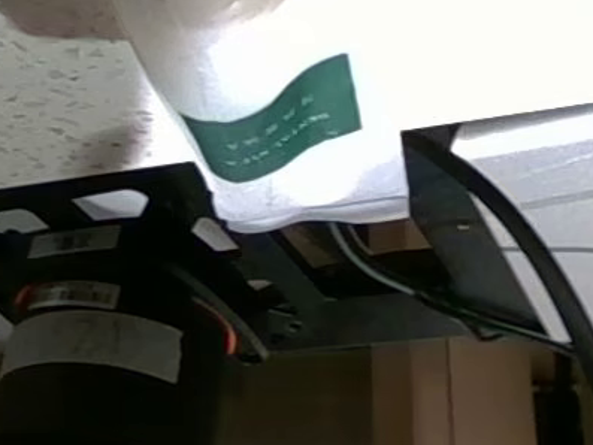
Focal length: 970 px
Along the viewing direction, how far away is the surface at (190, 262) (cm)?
about 36.6 cm
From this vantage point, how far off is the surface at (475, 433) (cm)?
about 119.4 cm
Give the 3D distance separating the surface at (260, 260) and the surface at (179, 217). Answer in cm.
about 3.9 cm
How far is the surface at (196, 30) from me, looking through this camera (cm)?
about 11.9 cm
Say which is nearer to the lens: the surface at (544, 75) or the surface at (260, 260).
the surface at (544, 75)
